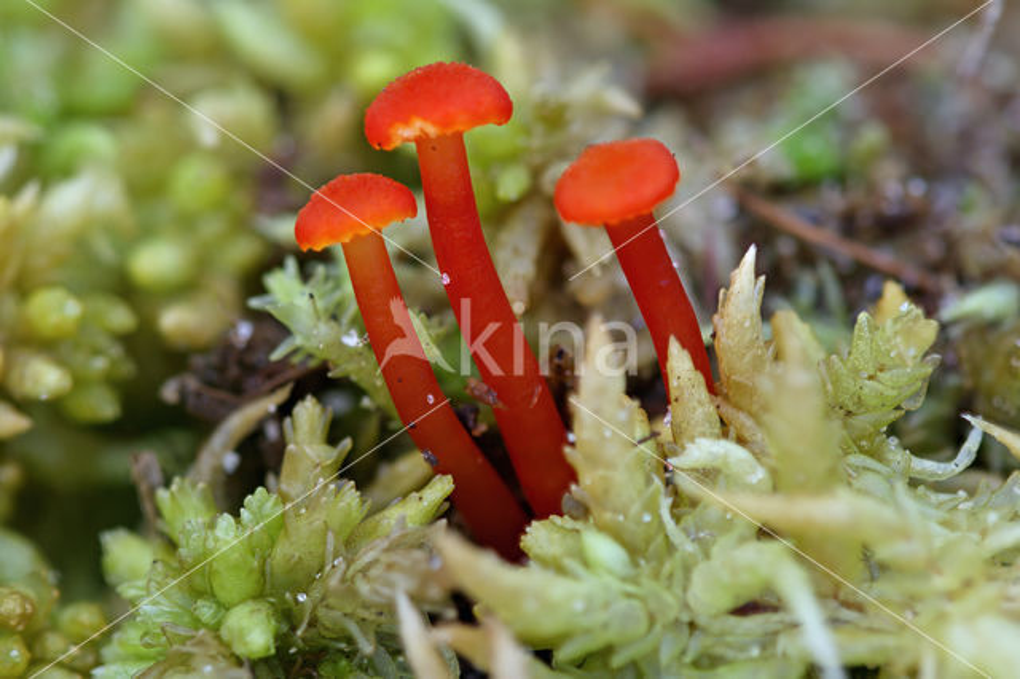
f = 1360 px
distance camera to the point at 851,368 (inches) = 3.9
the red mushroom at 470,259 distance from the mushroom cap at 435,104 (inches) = 0.5
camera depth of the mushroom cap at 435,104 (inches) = 3.6
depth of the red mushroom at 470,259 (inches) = 3.9
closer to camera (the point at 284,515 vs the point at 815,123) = point at 284,515
